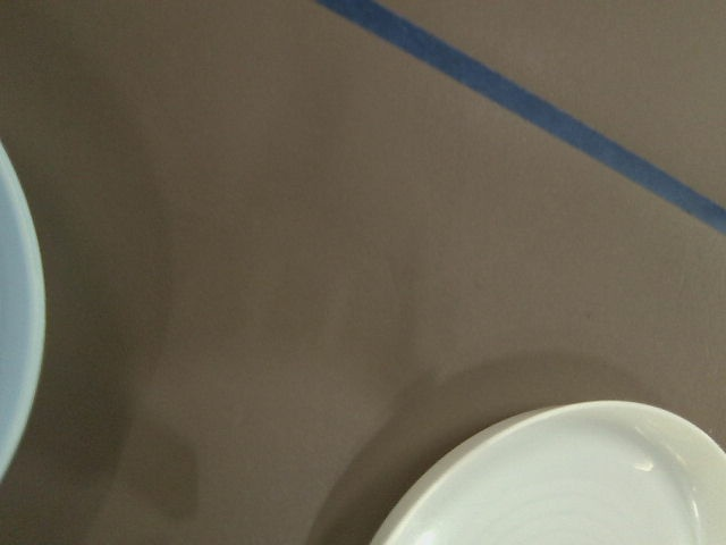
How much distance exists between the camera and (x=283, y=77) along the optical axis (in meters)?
0.153

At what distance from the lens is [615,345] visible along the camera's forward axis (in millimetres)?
200

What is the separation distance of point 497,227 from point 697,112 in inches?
4.22

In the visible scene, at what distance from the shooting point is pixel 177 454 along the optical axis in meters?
0.152

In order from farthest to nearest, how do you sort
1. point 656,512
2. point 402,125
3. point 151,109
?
point 656,512 → point 402,125 → point 151,109

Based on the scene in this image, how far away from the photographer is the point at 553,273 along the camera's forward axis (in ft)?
0.618

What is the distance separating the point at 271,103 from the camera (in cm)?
15.3

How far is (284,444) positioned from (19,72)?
0.128m

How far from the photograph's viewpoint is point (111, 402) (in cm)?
14.5

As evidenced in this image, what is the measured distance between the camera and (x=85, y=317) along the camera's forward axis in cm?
14.2

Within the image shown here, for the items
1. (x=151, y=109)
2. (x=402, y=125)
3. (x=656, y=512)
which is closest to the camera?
(x=151, y=109)

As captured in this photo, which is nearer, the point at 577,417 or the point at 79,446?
the point at 79,446

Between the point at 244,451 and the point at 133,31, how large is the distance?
0.410 feet

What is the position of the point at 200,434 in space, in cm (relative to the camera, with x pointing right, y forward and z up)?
(-4.6, 15.4, -4.1)

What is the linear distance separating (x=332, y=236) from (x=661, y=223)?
0.446ft

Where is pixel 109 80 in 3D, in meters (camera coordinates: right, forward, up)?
(-0.067, 0.139, 0.059)

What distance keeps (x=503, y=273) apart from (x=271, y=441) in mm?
96

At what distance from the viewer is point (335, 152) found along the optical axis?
16.0 centimetres

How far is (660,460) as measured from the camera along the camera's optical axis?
0.638 feet

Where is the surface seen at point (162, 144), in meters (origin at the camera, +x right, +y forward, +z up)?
(-0.054, 0.145, 0.043)

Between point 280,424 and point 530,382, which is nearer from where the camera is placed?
point 280,424

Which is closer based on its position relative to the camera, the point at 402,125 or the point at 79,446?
the point at 79,446

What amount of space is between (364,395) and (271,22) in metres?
0.118
